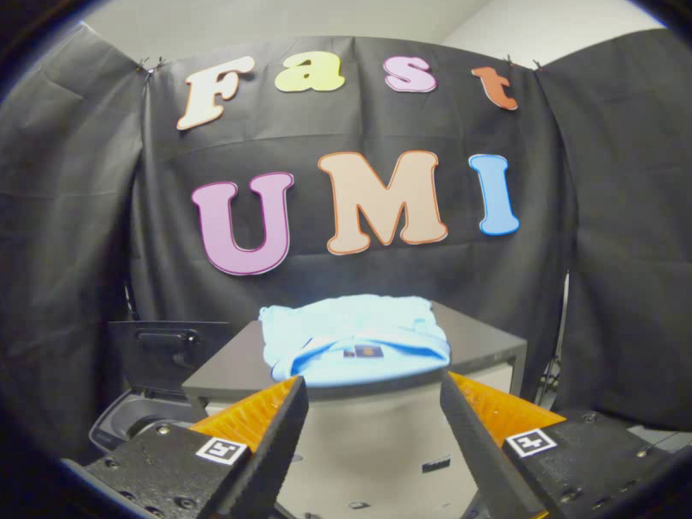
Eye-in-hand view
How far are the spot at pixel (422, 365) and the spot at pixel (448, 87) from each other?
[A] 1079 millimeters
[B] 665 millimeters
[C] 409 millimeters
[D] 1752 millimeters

[A]

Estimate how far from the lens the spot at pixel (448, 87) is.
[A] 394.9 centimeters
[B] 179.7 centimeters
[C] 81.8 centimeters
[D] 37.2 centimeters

[C]

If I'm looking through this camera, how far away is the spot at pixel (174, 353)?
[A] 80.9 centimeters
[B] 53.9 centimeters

[B]

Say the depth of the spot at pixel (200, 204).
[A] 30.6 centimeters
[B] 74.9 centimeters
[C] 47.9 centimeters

[B]

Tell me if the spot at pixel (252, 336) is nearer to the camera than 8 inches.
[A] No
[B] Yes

[A]

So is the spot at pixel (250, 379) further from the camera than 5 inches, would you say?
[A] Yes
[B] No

[A]

